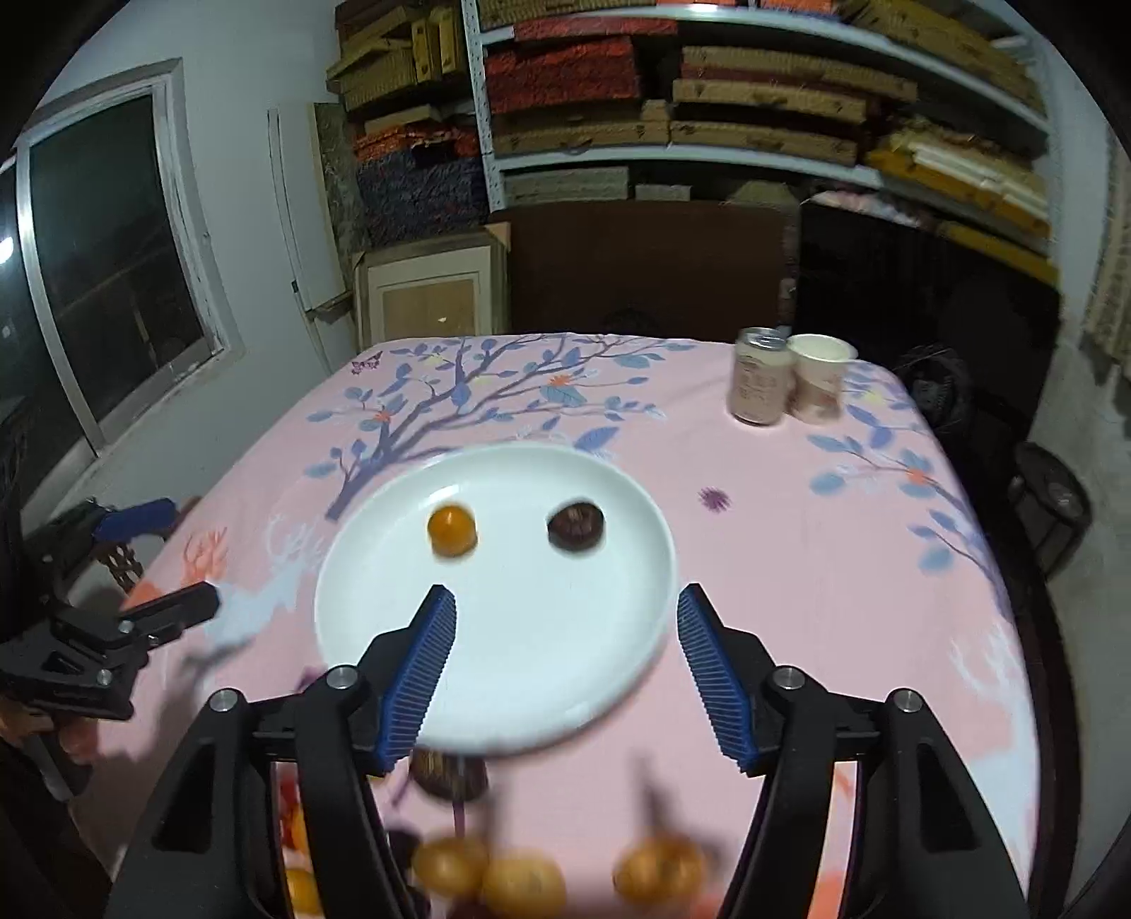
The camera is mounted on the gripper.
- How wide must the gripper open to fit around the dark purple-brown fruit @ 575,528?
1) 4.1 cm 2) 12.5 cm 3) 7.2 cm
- 1
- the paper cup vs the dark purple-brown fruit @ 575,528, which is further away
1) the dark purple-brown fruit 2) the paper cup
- 2
